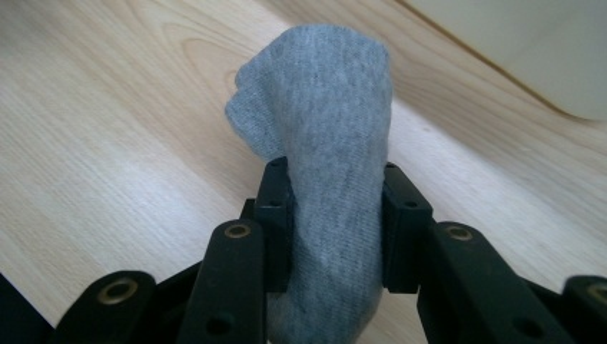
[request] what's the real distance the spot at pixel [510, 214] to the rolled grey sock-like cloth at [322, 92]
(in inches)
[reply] Roughly 4.5 inches in a straight line.
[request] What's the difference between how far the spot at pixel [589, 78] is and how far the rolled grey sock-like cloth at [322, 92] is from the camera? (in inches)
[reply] Estimated 1.6 inches.
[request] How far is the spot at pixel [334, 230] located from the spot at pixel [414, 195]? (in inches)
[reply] I get 0.9 inches.
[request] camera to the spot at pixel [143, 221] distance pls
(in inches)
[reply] The depth is 5.7 inches.
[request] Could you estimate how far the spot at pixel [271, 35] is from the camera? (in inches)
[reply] That's 6.2 inches.
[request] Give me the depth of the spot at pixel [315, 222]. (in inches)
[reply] 3.1 inches.
